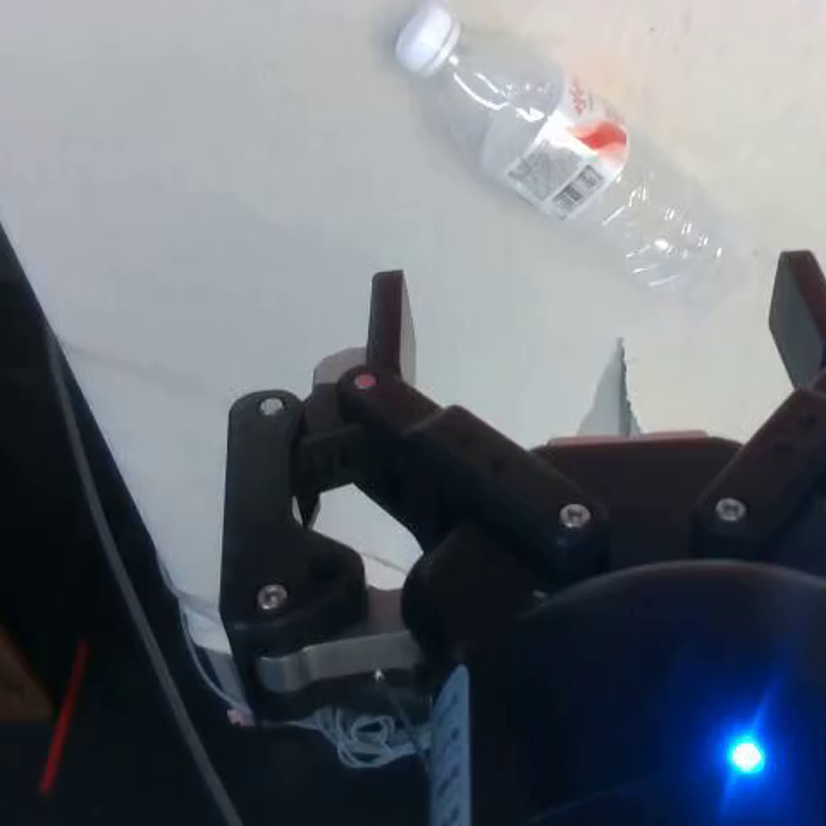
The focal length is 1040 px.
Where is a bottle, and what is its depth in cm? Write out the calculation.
Position in the image: (536, 129)
Edges: (401, 34), (718, 257)
Span in the image = sqrt((718 - 401)^2 + (257 - 34)^2) = 388 px
Physical span: about 20.5 cm
Depth = focal length * physical span / span in the image = 1040 * 20.5 / 388 = 54.9 cm
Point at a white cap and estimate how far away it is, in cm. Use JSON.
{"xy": [429, 38], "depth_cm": 55.1}
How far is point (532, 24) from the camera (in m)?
0.542
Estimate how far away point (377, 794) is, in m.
1.058
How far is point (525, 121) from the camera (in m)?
0.518
